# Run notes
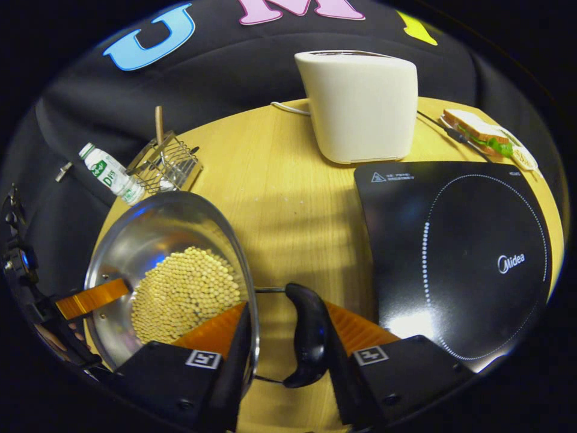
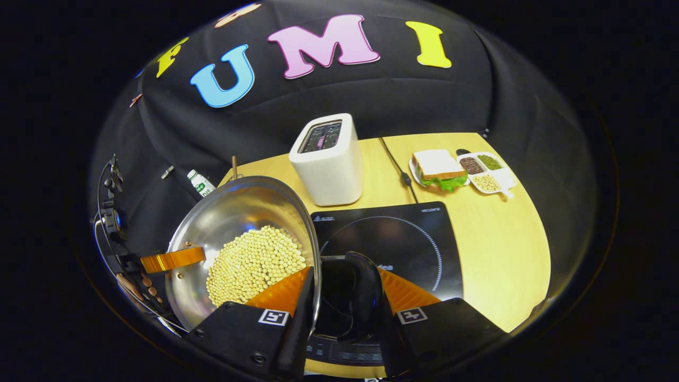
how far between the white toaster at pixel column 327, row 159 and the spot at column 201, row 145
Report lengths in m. 0.919
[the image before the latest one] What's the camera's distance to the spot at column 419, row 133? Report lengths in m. 0.254
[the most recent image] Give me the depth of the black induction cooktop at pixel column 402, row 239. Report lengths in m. 0.267
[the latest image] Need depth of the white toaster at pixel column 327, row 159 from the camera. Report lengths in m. 0.308
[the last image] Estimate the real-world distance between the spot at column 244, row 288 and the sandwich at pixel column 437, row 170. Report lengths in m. 0.442
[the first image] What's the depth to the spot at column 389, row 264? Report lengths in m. 0.124
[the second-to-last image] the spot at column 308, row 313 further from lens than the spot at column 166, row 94 no
